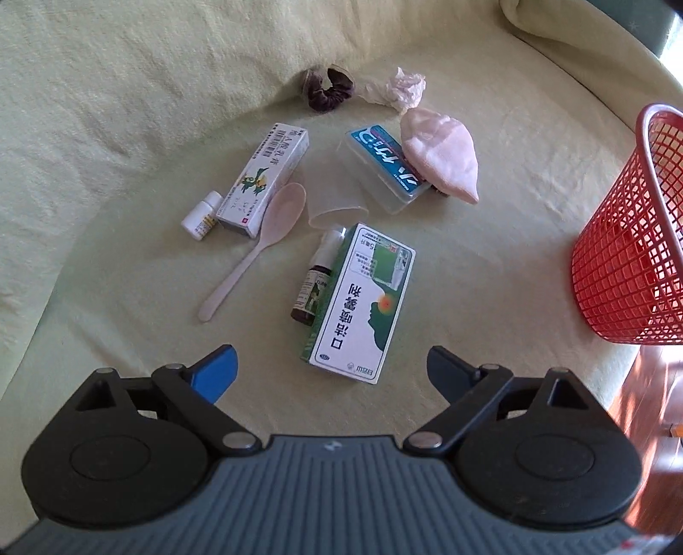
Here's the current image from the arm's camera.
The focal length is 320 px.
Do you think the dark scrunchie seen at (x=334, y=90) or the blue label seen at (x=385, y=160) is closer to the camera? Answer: Going with the blue label.
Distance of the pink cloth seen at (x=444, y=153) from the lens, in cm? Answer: Its depth is about 27.3 cm.
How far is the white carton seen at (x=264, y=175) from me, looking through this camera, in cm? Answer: 29.9 cm from the camera.
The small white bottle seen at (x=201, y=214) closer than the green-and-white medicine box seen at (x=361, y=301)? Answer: Nope.
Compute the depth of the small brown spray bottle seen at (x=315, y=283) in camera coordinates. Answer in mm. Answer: About 261 mm from the camera.
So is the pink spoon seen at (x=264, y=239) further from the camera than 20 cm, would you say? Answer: Yep.
